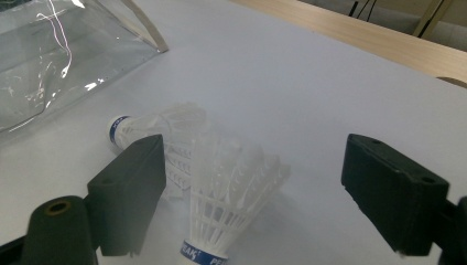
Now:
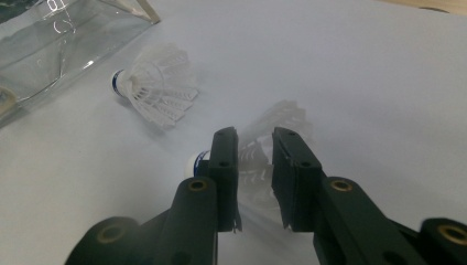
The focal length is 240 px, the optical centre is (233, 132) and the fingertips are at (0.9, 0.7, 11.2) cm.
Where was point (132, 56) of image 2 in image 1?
[133, 91]
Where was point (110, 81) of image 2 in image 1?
[108, 128]
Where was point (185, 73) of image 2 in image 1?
[198, 130]
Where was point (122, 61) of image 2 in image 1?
[121, 94]
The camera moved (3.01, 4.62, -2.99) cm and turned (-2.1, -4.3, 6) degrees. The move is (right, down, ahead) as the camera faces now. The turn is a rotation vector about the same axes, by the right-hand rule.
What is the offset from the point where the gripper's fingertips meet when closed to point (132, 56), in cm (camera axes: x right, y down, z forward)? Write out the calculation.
Same point in image 1: (133, 91)
Lens distortion: small
Without the rotation = (133, 91) rotated by (2.1, 4.3, -6) degrees = (149, 93)
Disparity in y = 93 - 56 = 37 px
Pixels from centre = 93 - 132 = -39 px
Depth = (focal length · move down - pixels from centre · move ahead) / disparity = (240 · 4.62 - (-39) · (-2.99)) / 37 = (1108.8 - 116.61) / 37 = 992.19 / 37 = 26.8 cm
Right of the camera = (x - centre x) · depth / focal length = (132 - 233) · 26.8 / 240 = -11.3 cm
Down from the camera = (y - centre y) · depth / focal length = (56 - 132) · 26.8 / 240 = -8.5 cm
From the fingertips = (right, down, depth) - fingertips = (-11.3, -8.5, 26.8) - (0.9, 0.7, 11.2) = (-12.2, -9.2, 15.6) cm
Between the fingers? no
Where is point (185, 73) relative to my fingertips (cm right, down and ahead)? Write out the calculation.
Same point in image 1: (198, 130)
Lens distortion: small
Without the rotation = (198, 130) rotated by (2.1, 4.3, -6) degrees = (216, 124)
Disparity in y = 124 - 73 = 51 px
Pixels from centre = 124 - 132 = -8 px
Depth = (focal length · move down - pixels from centre · move ahead) / disparity = (240 · 4.62 - (-8) · (-2.99)) / 51 = (1108.8 - 23.92) / 51 = 1084.88 / 51 = 21.3 cm
Right of the camera = (x - centre x) · depth / focal length = (185 - 233) · 21.3 / 240 = -4.3 cm
Down from the camera = (y - centre y) · depth / focal length = (73 - 132) · 21.3 / 240 = -5.2 cm
From the fingertips = (right, down, depth) - fingertips = (-4.3, -5.2, 21.3) - (0.9, 0.7, 11.2) = (-5.2, -5.9, 10.1) cm
Between the fingers? no
